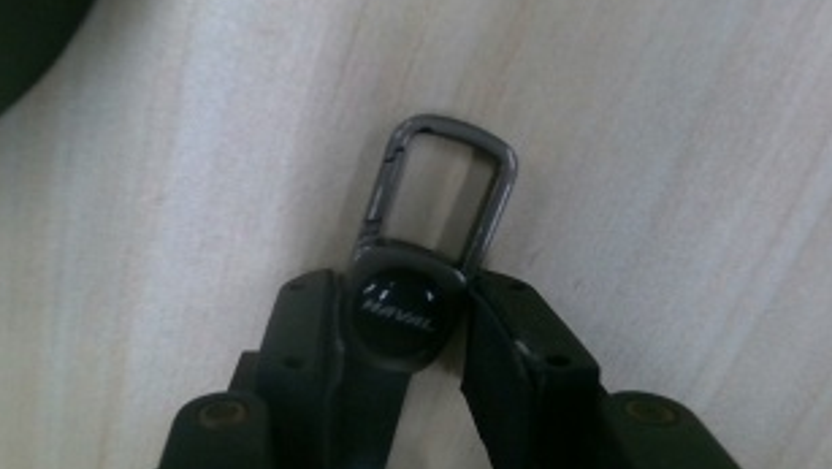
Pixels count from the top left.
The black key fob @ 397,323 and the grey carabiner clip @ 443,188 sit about 3 cm from each other.
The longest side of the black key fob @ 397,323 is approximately 4 cm.
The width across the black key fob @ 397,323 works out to 2 cm.
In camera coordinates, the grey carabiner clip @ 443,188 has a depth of 10 cm.
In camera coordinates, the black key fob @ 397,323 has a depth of 9 cm.
